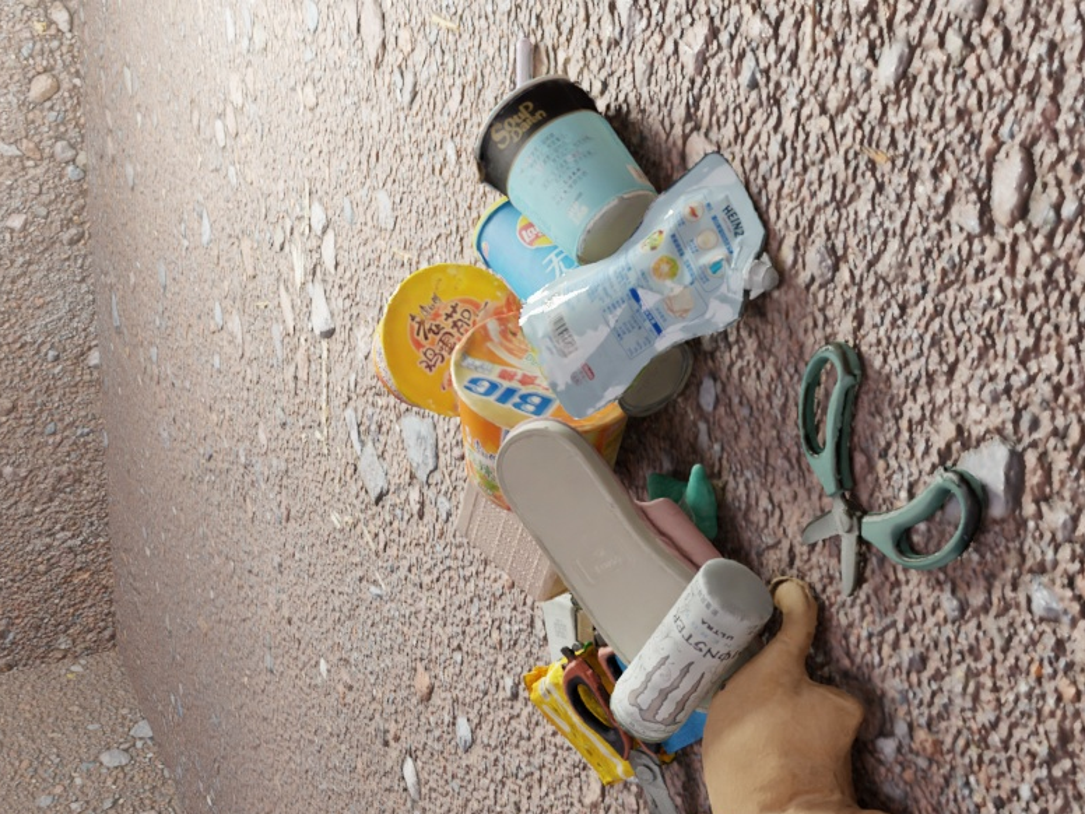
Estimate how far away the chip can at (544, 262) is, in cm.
99.9
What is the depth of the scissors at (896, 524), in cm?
80.6
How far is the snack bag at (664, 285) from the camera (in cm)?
89.8
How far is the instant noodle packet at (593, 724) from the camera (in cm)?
111.6
